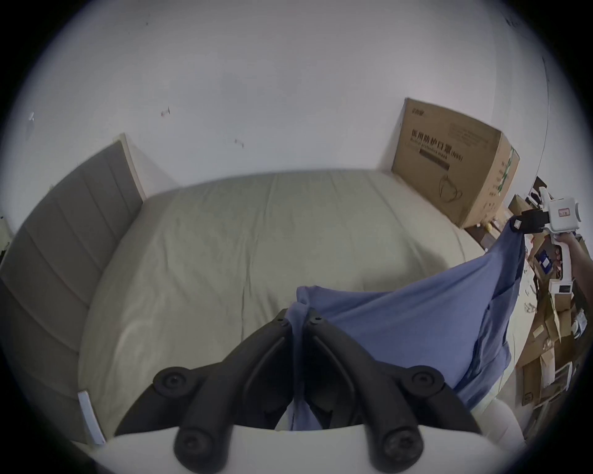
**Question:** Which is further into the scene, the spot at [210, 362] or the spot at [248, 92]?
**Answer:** The spot at [248, 92]

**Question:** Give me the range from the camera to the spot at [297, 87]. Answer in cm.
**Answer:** About 59.4 cm

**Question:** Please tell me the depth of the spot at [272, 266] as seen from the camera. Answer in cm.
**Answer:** About 42.6 cm

